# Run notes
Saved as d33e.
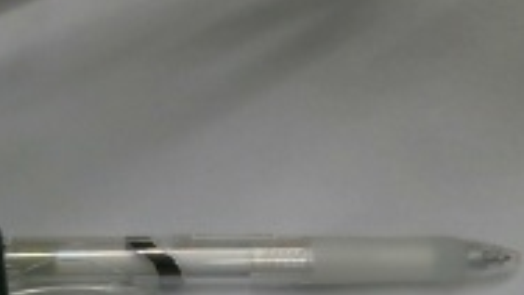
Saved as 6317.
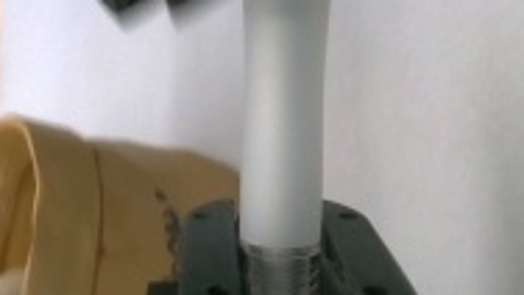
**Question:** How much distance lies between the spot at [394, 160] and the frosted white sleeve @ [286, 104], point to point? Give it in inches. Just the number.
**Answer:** 3.8

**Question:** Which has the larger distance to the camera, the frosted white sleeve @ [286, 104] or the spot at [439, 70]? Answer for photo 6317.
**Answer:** spot at [439, 70]

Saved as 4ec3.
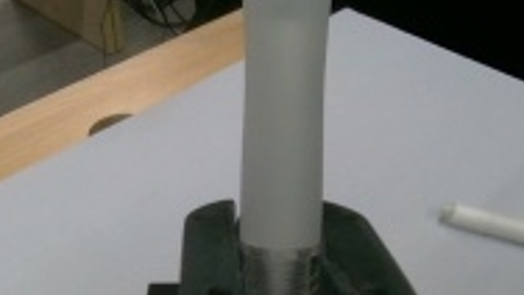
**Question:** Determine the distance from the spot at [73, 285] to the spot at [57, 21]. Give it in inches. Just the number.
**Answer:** 70.0

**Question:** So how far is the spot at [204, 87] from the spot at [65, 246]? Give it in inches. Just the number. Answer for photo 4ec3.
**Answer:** 7.4

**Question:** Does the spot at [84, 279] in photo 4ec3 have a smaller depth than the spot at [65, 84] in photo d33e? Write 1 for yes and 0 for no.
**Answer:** 0

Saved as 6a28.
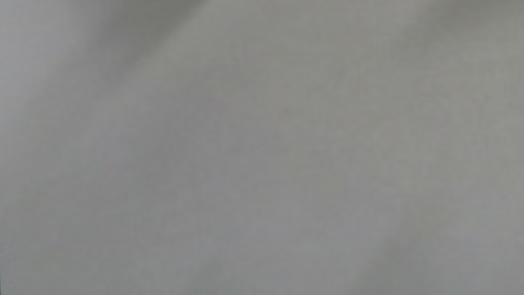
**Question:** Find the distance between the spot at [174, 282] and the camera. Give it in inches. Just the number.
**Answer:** 5.4

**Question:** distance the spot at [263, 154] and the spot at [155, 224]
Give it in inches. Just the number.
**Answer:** 1.3

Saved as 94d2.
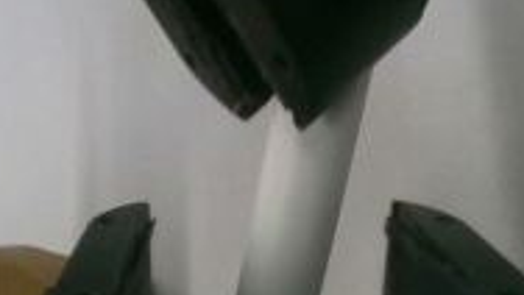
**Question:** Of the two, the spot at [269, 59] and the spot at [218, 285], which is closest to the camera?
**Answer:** spot at [269, 59]

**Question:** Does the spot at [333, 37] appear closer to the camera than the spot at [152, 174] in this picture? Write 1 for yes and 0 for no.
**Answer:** 1

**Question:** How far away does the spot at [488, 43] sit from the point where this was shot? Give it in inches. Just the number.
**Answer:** 5.8

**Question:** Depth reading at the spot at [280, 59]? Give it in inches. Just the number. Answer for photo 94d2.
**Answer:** 2.9

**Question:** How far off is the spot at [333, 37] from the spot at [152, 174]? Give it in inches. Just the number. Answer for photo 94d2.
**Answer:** 6.1

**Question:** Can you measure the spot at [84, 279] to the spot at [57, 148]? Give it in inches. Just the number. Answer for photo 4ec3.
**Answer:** 6.1

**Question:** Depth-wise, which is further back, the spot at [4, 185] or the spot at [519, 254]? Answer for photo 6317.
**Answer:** spot at [4, 185]

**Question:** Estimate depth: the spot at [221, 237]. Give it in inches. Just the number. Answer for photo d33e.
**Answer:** 5.9

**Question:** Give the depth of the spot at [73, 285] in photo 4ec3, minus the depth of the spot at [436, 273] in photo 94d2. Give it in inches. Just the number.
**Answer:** 9.2

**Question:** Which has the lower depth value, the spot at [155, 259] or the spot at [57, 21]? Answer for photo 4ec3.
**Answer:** spot at [155, 259]

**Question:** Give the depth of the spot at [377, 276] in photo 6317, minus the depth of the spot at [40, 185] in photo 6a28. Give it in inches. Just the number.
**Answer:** -3.0

